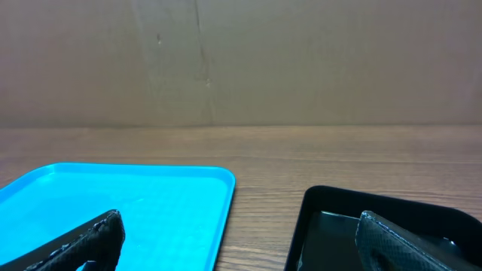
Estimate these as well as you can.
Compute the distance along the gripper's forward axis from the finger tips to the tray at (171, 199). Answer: 241 millimetres
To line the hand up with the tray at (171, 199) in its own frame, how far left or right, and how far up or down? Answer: left: 110 millimetres, then down: 186 millimetres
